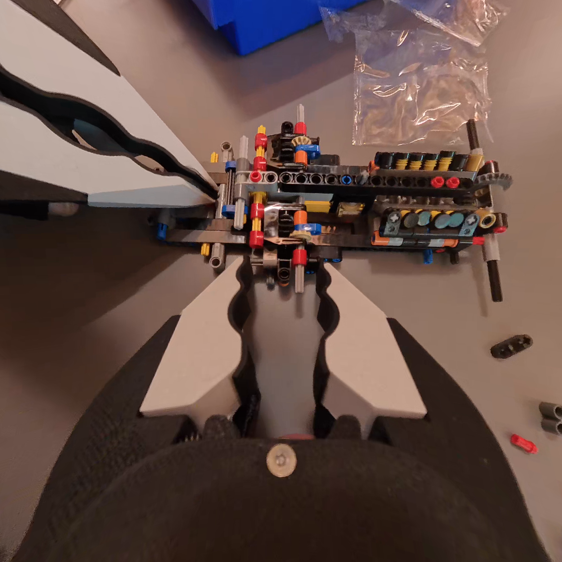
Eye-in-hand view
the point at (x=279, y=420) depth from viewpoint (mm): 134
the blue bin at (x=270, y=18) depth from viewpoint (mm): 189
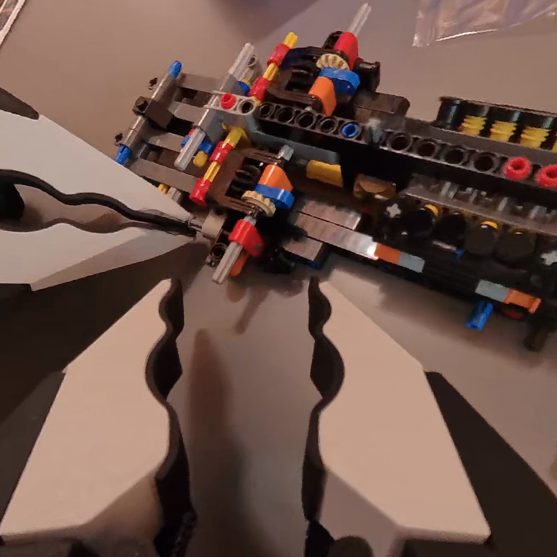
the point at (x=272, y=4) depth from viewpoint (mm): 222
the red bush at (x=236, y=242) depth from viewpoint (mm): 149
